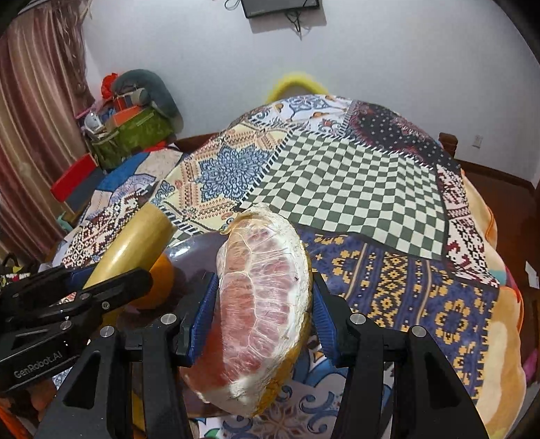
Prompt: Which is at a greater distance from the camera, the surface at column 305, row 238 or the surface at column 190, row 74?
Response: The surface at column 190, row 74 is the farther one.

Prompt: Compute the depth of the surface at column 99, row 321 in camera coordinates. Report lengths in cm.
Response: It's roughly 7.7 centimetres from the lens.

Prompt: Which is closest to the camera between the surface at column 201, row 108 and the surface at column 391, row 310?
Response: The surface at column 391, row 310 is the nearer one.

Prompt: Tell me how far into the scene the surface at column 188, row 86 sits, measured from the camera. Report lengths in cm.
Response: 119.8 centimetres, roughly.

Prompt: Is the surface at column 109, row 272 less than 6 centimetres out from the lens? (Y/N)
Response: N

